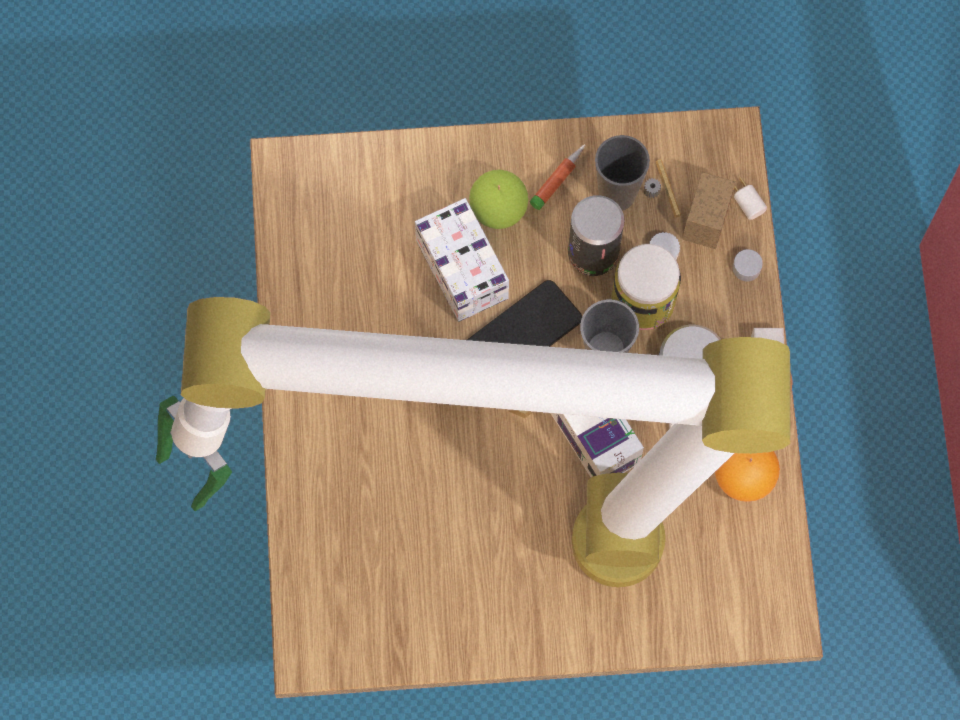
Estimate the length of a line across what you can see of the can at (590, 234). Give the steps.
Physical size ≈ 6.3 cm
Edges: (570, 232), (621, 238)
Size in pixels = sqrt((621 - 570)^2 + (238 - 232)^2) = 51 px
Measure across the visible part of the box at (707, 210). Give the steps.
Physical size ≈ 8.9 cm
Edges: (698, 243), (718, 177)
Size in pixels = sqrt((718 - 698)^2 + (243 - 177)^2) = 69 px
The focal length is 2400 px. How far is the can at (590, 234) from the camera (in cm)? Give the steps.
Distance = focal length * physical size / size in pixels = 2400 * 6.3 / 51 = 296.5 cm
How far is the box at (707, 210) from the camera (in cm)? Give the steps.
Distance = focal length * physical size / size in pixels = 2400 * 8.9 / 69 = 309.6 cm
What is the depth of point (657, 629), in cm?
294.1
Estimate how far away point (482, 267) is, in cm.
301.1
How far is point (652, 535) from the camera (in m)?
2.83
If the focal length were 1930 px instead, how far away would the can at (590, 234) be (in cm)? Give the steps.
Distance = focal length * physical size / size in pixels = 1930 * 6.3 / 51 = 238.4 cm
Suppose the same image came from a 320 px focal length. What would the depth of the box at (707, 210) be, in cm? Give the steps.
Distance = focal length * physical size / size in pixels = 320 * 8.9 / 69 = 41.3 cm
